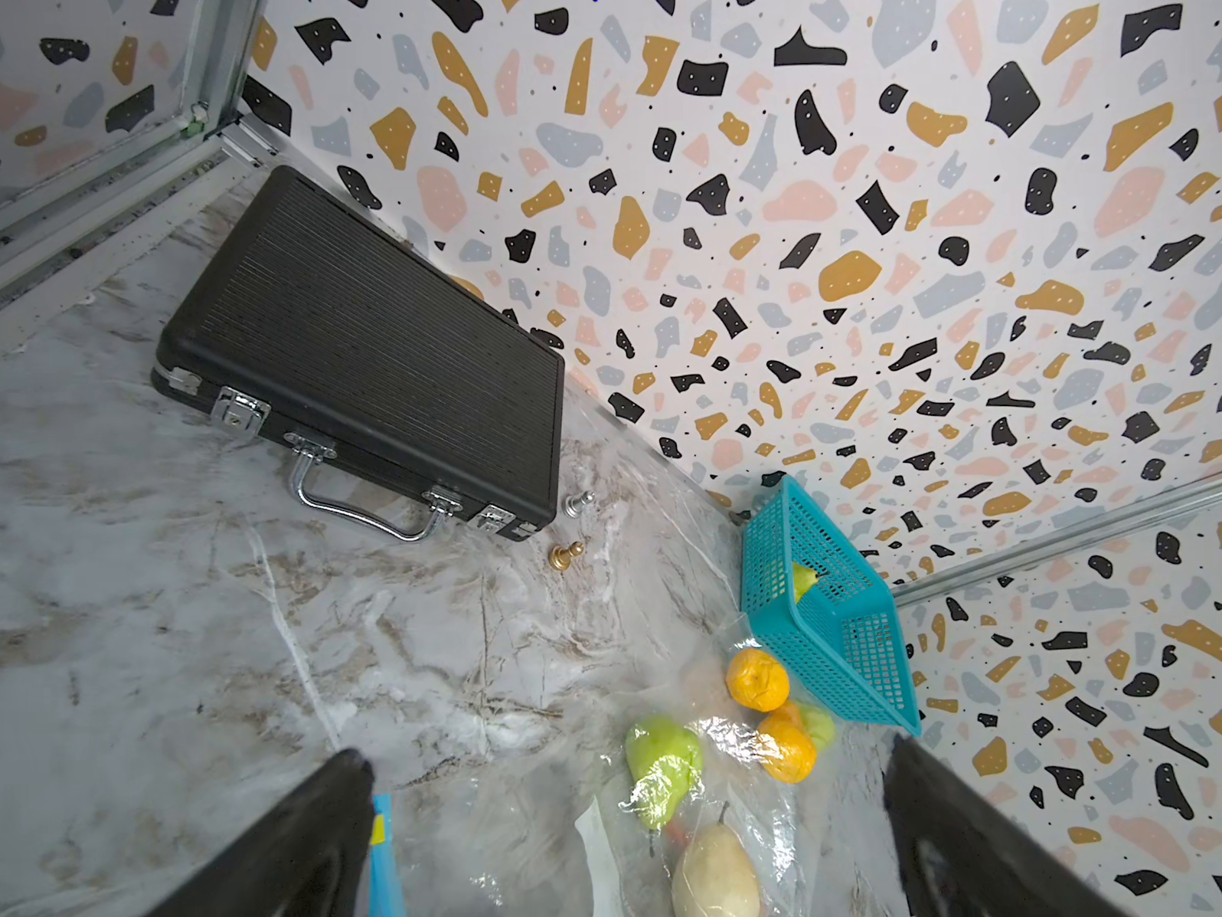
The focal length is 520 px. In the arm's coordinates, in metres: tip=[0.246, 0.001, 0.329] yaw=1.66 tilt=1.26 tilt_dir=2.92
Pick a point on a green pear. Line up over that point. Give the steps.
Green pear: at (664, 754)
Going straight down, the gripper lands at: (212, 865)
Offset right in the image ≈ 0.301 m
Offset up in the image ≈ 0.086 m
Image right, in the arm's axes = (cos(yaw), sin(yaw)) = (cos(1.66), sin(1.66)) = (-0.089, 0.996)
Image up, in the arm's axes = (-sin(yaw), cos(yaw)) = (-0.996, -0.089)
Move = offset right × image right + offset up × image up = 0.301 × (-0.089, 0.996) + 0.086 × (-0.996, -0.089) = (-0.112, 0.292) m
Goal = tip + move = (0.246, 0.001) + (-0.112, 0.292) = (0.134, 0.293) m
Distance to move = √((-0.112)² + 0.292²) = 0.313 m
Lined up to begin with (within 0.02 m)? 0.313 ≥ 0.02, so no
